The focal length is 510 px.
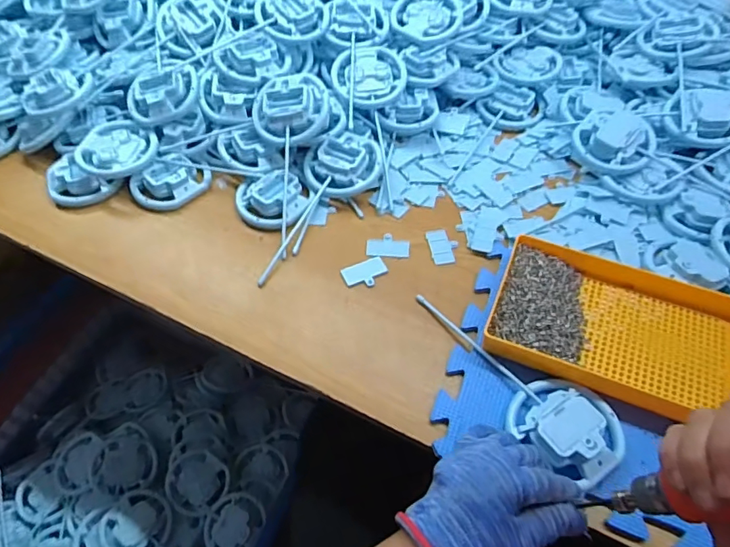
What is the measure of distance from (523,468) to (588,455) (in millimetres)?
126

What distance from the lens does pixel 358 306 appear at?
1.949ft

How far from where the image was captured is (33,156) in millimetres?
753

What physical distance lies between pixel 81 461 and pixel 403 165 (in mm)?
778

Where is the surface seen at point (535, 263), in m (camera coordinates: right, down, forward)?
(0.196, -0.012, 0.585)

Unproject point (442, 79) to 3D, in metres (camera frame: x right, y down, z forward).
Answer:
(0.115, -0.289, 0.754)

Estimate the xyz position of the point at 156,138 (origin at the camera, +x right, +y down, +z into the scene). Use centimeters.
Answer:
(-29.3, -19.0, 71.3)

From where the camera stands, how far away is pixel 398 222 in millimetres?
666

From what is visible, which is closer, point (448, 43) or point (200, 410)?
point (448, 43)

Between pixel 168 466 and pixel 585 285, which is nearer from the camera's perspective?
pixel 585 285

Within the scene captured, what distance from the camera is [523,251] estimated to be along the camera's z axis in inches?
23.17

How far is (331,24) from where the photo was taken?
2.464 feet

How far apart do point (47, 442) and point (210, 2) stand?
3.105 feet

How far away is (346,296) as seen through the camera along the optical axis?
0.601 m

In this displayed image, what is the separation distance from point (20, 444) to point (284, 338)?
83.3 centimetres

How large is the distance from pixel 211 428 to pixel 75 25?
2.387ft

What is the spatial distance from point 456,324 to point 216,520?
56.9 centimetres

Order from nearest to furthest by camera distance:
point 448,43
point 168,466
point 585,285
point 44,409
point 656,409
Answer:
1. point 656,409
2. point 585,285
3. point 448,43
4. point 168,466
5. point 44,409

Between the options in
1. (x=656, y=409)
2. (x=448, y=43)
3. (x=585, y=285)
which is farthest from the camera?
(x=448, y=43)

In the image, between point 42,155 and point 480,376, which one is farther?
point 42,155

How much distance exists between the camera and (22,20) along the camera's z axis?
2.743ft

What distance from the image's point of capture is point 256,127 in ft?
2.243

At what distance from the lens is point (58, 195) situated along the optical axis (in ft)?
2.250
